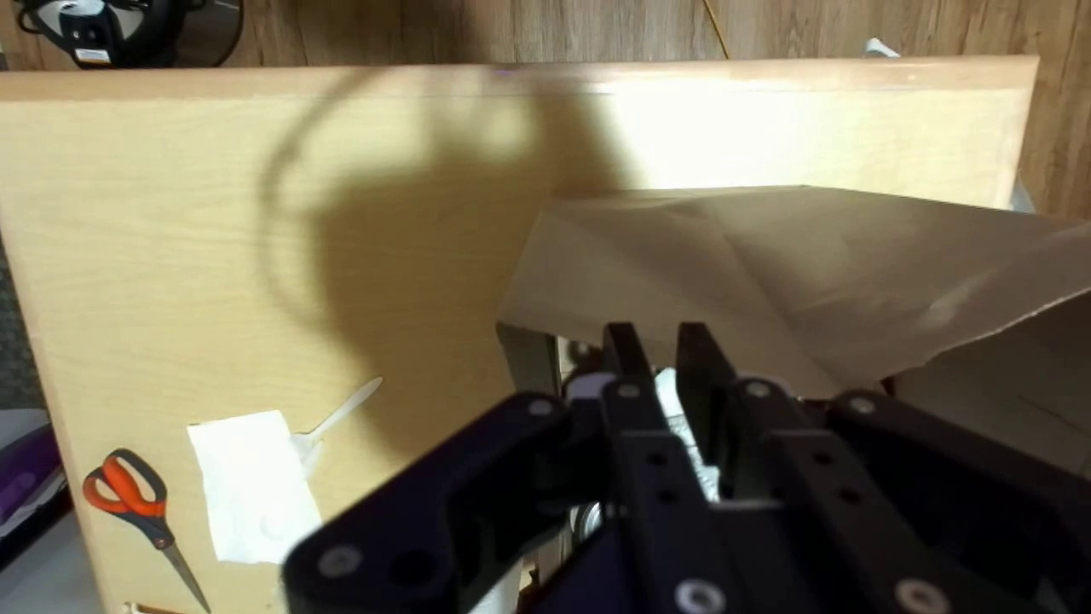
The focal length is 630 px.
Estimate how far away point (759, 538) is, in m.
0.091
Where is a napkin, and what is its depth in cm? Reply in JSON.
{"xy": [251, 485], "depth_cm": 65.4}
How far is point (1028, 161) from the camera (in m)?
1.280
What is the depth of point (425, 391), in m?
0.612
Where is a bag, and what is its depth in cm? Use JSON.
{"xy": [818, 273], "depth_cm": 27.3}
